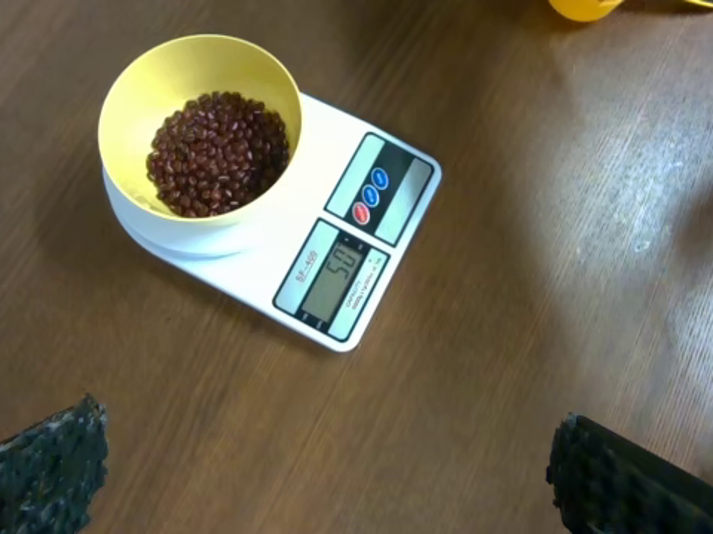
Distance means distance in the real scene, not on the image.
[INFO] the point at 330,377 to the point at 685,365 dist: 9 inches
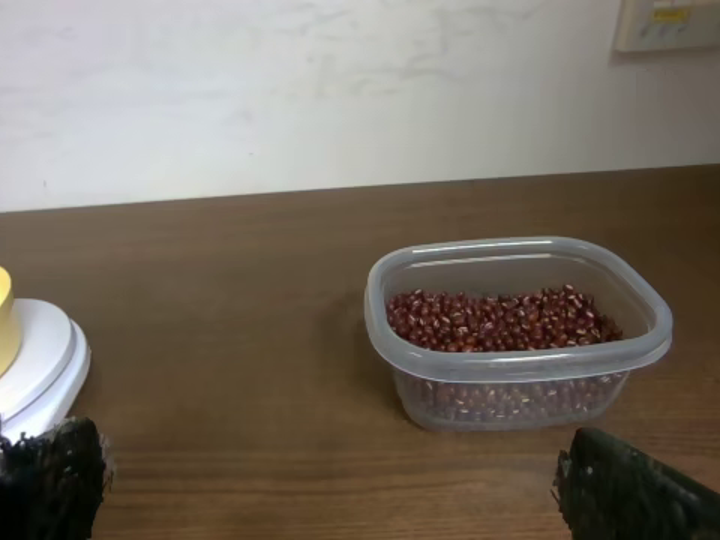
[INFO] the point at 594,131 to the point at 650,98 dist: 3 inches
